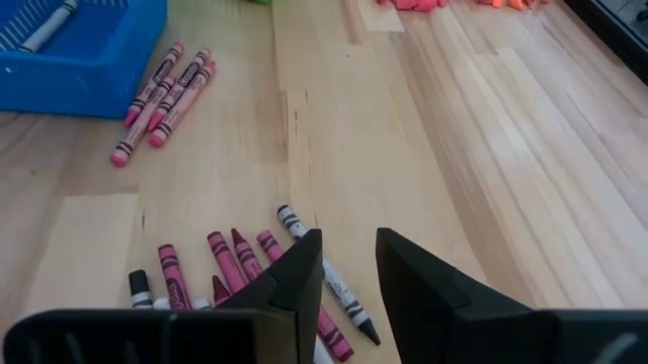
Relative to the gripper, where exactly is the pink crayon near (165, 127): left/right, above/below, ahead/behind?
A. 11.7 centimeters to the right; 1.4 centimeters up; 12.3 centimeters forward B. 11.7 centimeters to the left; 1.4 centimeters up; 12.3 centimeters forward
B
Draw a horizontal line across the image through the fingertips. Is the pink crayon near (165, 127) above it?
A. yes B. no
A
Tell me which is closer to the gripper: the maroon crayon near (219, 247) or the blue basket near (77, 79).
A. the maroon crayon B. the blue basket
A
